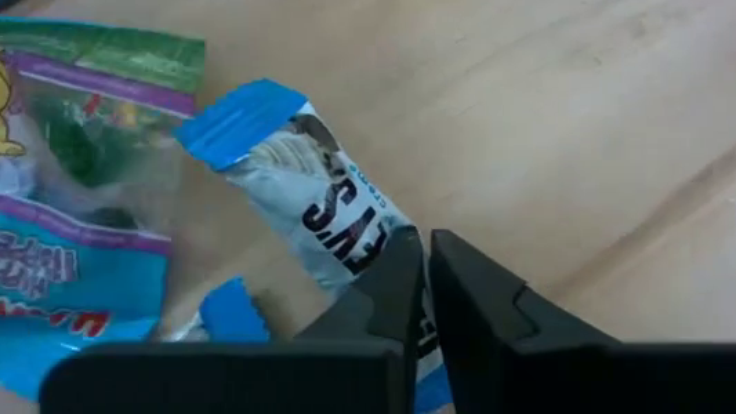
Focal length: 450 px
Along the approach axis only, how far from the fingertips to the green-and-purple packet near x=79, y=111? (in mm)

9 millimeters.

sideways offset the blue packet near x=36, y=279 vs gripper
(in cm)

Left: 9 centimeters.

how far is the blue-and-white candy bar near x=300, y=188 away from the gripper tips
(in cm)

4 centimeters.

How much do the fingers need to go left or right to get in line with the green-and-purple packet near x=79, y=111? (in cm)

Left: 8 centimeters.

